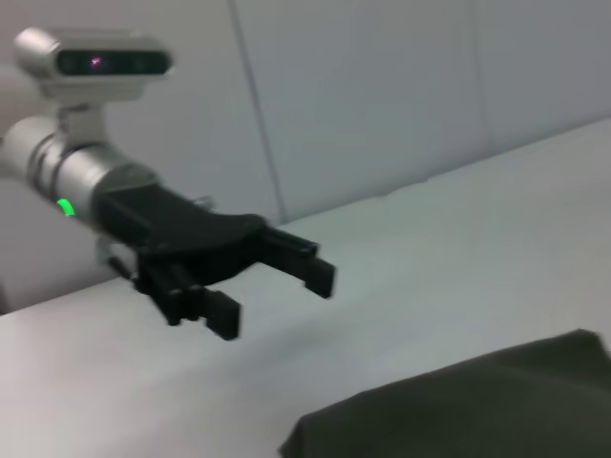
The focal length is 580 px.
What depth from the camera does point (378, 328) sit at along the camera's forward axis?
0.523m

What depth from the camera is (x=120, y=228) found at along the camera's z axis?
14.36 inches

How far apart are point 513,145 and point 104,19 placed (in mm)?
691

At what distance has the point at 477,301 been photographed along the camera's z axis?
53.3 cm

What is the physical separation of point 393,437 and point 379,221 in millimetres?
447

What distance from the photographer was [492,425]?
37.5 centimetres

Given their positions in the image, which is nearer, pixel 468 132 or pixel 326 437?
pixel 326 437

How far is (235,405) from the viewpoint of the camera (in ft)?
1.505

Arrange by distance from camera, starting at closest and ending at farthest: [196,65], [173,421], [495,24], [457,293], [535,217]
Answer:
[173,421] < [457,293] < [535,217] < [196,65] < [495,24]

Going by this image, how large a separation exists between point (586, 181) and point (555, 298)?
0.333 meters

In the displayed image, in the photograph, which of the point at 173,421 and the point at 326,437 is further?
the point at 173,421

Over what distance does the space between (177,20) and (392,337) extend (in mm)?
523

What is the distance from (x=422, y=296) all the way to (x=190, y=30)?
482 mm

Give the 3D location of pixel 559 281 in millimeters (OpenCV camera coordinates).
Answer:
(229, 46, 537)

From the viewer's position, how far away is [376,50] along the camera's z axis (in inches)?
34.86

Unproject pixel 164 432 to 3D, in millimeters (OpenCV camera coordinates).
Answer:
(-112, 155, 447)

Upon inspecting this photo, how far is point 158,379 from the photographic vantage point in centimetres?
52.7

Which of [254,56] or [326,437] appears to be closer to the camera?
[326,437]

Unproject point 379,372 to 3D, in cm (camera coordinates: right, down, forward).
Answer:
(5.4, 11.1, 45.6)

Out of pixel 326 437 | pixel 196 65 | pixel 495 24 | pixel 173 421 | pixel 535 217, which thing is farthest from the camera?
pixel 495 24

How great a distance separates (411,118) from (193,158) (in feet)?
1.176

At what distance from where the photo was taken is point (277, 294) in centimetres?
64.5

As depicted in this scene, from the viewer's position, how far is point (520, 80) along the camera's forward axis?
0.995 metres
